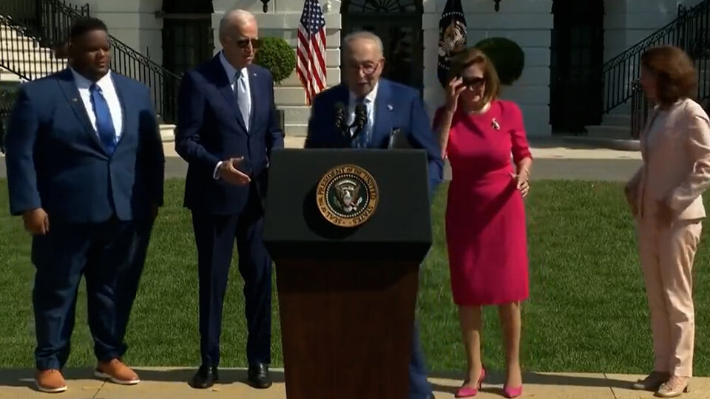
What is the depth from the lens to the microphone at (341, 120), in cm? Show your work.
Edges: (341, 102), (342, 134)
Physical size across the view ≈ 13.9 cm
Apparent size = √((342 − 341)² + (134 − 102)²) = 32 px
Focal length ≈ 1180 px
Depth = focal length × physical size / apparent size = 1180 × 13.9 / 32 = 512.6 cm
